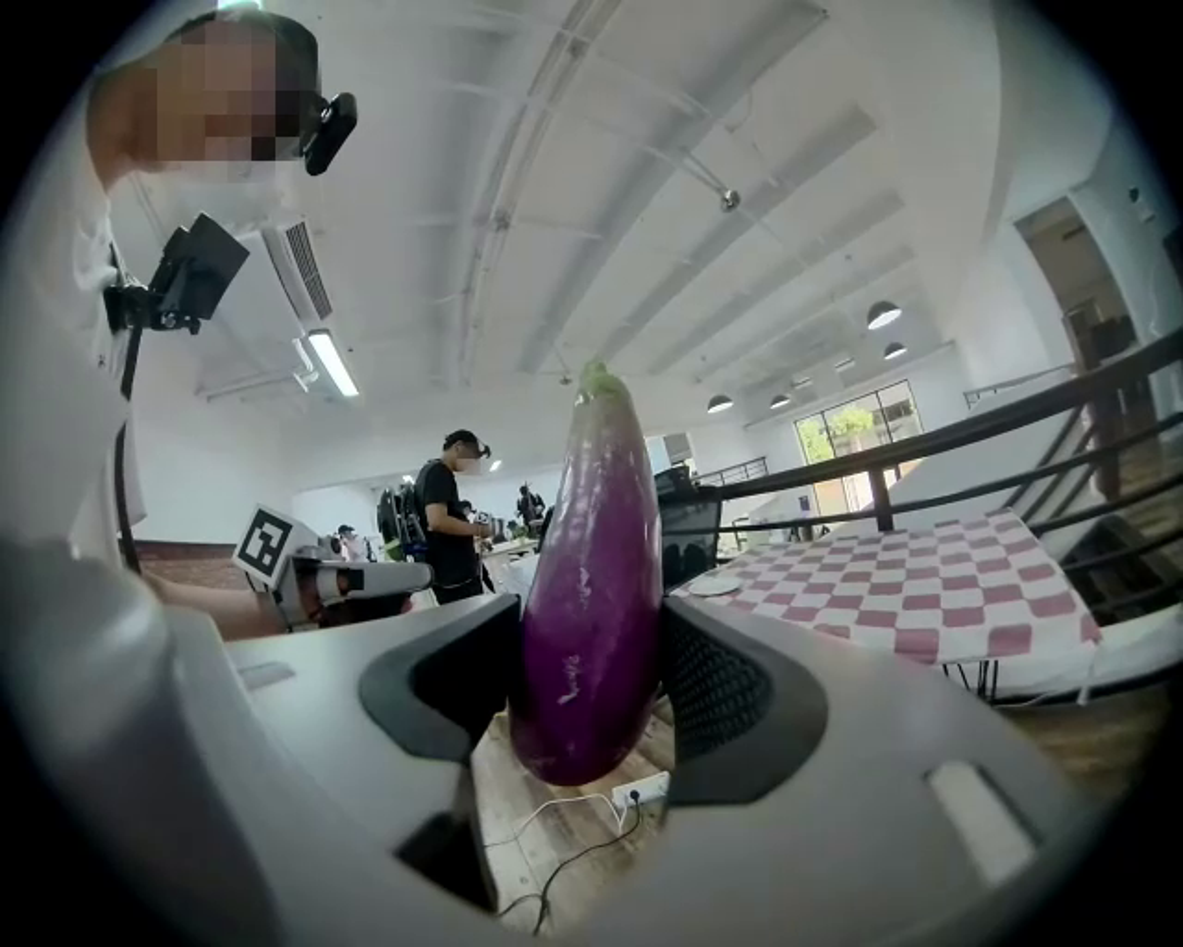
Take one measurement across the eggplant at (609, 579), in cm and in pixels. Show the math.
Physical size ≈ 4.1 cm
Edge pixels: (536, 571), (663, 585)
Apparent size = sqrt((663 - 536)^2 + (585 - 571)^2) = 128 px
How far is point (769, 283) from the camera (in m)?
3.43
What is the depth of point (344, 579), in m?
0.19
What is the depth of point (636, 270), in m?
3.13
